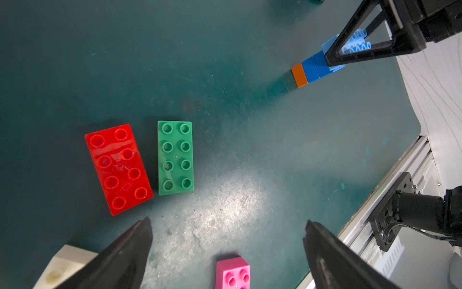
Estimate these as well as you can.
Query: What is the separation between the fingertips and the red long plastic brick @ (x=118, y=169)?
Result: Around 101 mm, I'd say.
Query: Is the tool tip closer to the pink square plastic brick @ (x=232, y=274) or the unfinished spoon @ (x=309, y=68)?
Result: The answer is the pink square plastic brick.
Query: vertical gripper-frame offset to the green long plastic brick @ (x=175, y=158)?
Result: Target offset 7 mm up.
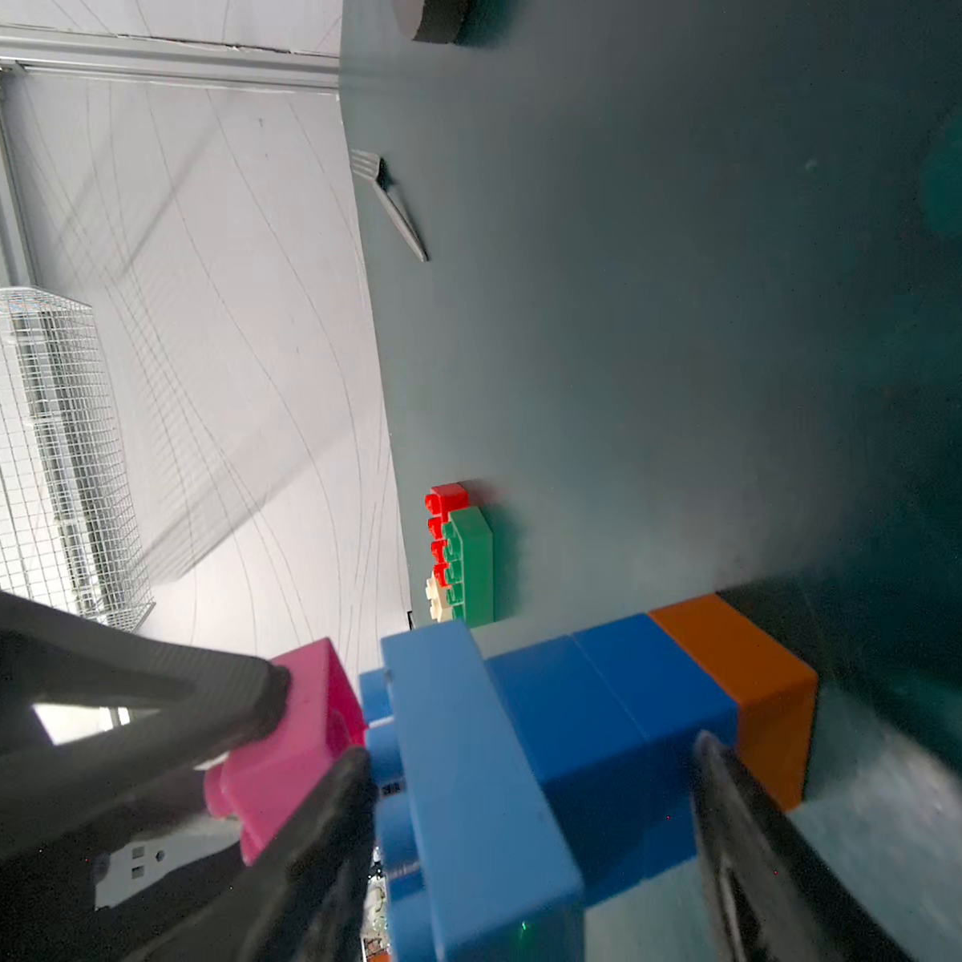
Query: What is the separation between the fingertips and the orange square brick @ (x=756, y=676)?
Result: Around 49 mm, I'd say.
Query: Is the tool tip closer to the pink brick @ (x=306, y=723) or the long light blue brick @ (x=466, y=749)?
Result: The answer is the long light blue brick.
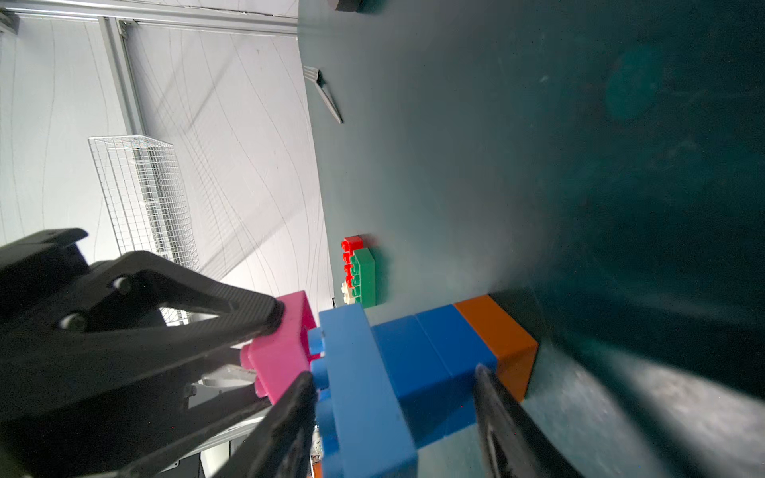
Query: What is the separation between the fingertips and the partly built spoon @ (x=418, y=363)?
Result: Around 15 mm, I'd say.
